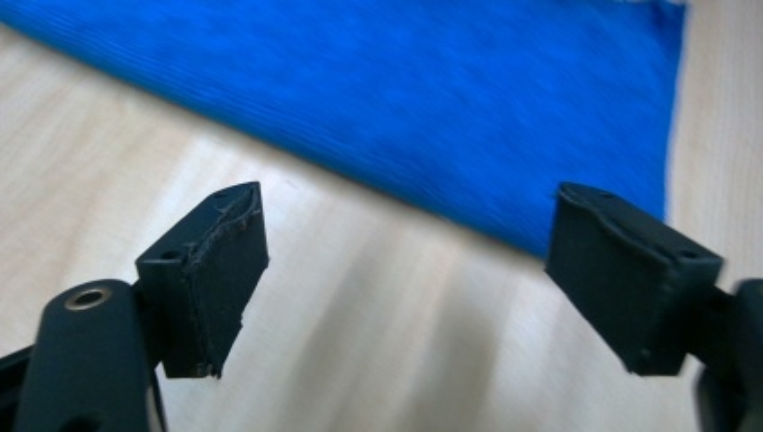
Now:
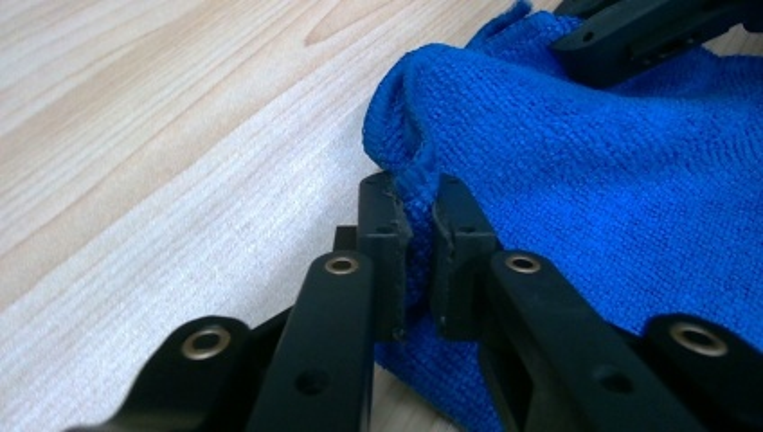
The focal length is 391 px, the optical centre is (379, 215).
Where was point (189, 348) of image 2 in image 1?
on the gripper
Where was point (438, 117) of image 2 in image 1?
out of view
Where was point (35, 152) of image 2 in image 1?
out of view
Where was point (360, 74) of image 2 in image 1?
out of view
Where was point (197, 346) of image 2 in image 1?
on the gripper
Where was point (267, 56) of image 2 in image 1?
out of view
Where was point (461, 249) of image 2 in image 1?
on the gripper
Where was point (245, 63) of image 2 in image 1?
out of view
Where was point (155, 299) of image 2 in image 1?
out of view
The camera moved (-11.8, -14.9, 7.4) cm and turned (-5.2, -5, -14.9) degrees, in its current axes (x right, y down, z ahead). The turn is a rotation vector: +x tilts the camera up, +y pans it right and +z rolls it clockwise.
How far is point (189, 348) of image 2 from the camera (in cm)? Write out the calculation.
Match in image 1: it moves with the camera, so can't triangulate
Depth by eye ≈ 5.9 cm
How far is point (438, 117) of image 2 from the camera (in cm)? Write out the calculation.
Match in image 1: out of view, so can't triangulate
Depth by eye ≈ 9.8 cm
